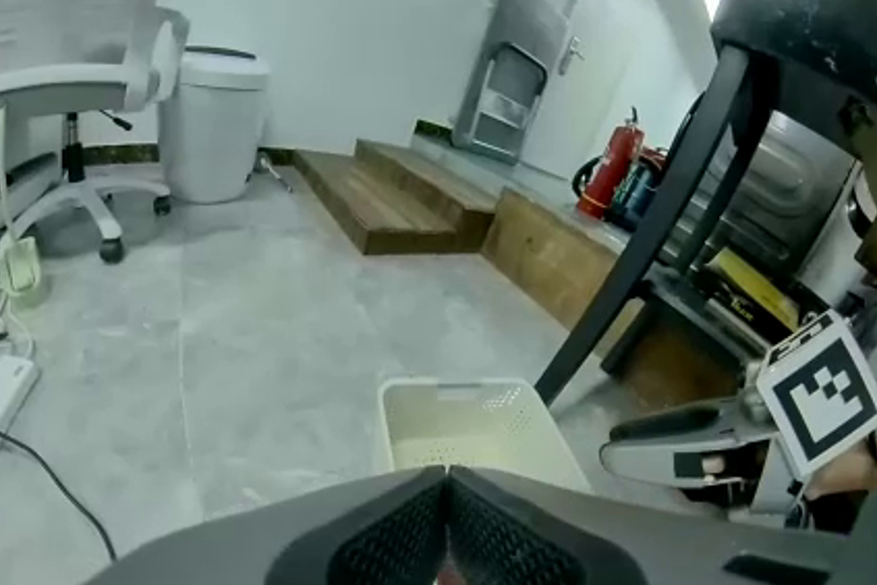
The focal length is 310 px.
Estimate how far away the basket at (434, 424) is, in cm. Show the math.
True size ≈ 27.0 cm
Edges: (381, 417), (560, 436)
Size in the image = √((560 - 381)² + (436 - 417)²) = 180 px
Distance = focal length · true size / size in the image = 310 · 27.0 / 180 = 46.5 cm
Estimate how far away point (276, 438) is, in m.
0.429
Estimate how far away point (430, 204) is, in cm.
121.5
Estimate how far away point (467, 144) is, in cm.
180.2
